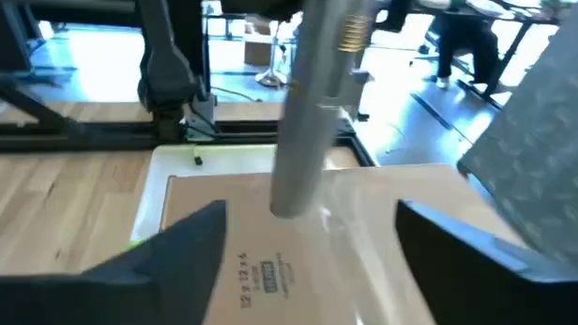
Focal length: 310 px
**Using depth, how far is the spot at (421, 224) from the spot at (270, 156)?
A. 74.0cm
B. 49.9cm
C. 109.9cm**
B

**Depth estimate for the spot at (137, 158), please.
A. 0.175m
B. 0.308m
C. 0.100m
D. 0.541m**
D

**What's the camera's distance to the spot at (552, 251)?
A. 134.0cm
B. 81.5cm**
A

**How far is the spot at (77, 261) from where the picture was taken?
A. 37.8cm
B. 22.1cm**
A

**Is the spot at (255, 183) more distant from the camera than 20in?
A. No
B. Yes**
A

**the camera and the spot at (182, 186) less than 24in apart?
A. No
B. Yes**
B

